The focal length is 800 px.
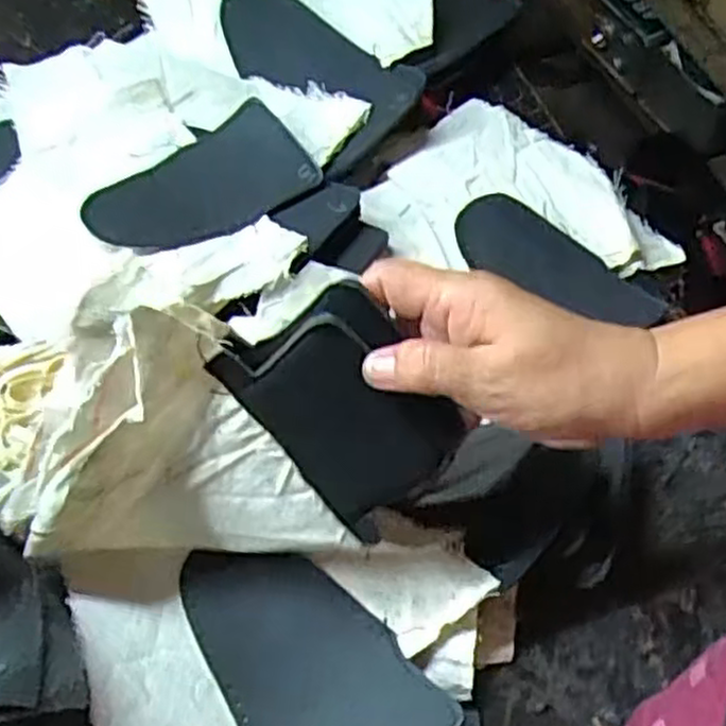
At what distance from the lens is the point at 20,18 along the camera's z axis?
0.694 meters

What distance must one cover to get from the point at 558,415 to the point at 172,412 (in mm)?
161

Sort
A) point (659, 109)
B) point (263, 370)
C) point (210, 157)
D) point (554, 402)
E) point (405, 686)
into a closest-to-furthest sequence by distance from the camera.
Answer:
1. point (554, 402)
2. point (263, 370)
3. point (405, 686)
4. point (210, 157)
5. point (659, 109)

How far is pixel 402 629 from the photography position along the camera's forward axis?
384 mm

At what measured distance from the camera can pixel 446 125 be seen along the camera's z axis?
0.555m

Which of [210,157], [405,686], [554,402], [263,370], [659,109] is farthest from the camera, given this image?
[659,109]

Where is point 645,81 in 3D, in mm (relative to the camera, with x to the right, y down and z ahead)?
(445, -443, 1274)

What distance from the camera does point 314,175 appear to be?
0.522m

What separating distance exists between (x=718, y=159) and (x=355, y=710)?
1061 mm

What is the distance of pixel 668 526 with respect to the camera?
0.423 metres

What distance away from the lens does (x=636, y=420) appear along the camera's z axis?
306 mm

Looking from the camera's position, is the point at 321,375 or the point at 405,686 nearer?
the point at 321,375

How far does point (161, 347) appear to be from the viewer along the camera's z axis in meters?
0.322

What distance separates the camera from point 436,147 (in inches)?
21.65

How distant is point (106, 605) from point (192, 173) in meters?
0.281

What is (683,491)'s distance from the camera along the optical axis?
42.9 cm

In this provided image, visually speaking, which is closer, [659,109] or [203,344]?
[203,344]

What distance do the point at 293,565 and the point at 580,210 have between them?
29.5 cm

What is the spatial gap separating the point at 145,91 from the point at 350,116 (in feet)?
0.469

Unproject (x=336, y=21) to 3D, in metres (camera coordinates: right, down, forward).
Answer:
(-0.019, -0.249, 0.590)

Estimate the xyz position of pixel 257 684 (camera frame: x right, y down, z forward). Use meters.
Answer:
(-0.050, 0.153, 0.379)

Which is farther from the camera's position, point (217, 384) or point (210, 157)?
point (210, 157)

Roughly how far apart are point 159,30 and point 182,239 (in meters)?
0.191
